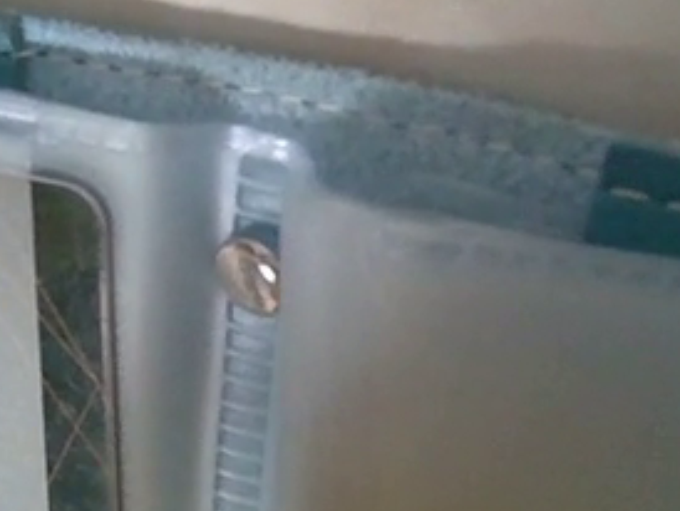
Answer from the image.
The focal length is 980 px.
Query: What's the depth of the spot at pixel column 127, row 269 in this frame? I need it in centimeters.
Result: 7.4
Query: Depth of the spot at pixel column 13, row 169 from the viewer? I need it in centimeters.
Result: 7.4
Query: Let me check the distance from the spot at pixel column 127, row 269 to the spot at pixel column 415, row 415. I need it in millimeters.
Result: 24
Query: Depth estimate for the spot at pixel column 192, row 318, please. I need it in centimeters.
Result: 7.7
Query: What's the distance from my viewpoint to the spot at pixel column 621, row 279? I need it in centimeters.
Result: 6.4
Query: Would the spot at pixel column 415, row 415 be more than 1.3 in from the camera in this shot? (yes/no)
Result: yes
